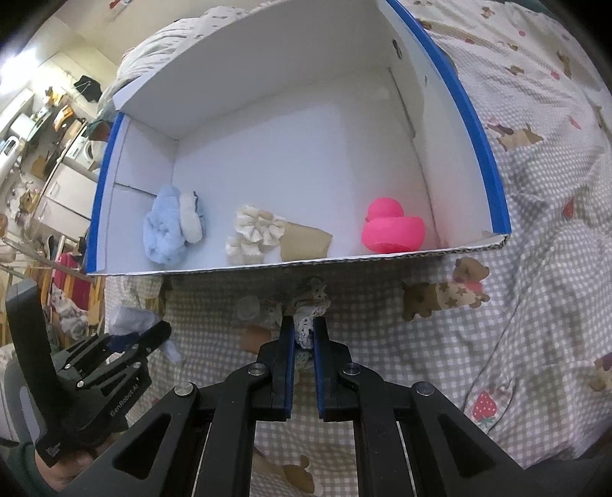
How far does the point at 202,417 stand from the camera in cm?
6.1

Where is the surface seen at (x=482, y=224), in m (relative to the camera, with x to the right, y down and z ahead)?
(0.074, -0.017, 0.075)

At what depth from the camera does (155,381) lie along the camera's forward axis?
19.6 centimetres

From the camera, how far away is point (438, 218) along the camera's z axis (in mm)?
157

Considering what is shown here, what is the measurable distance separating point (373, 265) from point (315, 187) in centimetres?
8.9

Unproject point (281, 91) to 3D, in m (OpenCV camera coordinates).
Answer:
(-0.028, -0.214, 0.231)

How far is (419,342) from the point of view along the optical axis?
13.7cm

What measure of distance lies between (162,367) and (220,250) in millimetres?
149

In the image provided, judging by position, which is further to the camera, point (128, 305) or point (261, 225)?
point (128, 305)

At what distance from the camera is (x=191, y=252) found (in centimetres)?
26.1

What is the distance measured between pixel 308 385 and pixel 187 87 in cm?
33.5

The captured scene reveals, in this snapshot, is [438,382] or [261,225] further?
[261,225]

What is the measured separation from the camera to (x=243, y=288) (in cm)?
21.6

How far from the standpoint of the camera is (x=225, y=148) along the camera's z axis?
25.8 centimetres

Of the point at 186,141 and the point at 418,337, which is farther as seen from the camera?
the point at 186,141

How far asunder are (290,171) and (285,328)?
0.167 m

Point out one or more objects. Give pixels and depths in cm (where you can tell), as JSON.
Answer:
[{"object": "checked bedsheet", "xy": [536, 229]}, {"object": "white cardboard box", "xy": [291, 126], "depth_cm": 22.5}, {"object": "lace scrunchie", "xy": [308, 314]}, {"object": "pink rubber duck", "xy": [392, 228], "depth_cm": 15.1}, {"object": "cream scrunchie", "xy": [254, 233], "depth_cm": 20.3}]

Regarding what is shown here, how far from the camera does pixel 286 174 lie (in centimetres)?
22.2
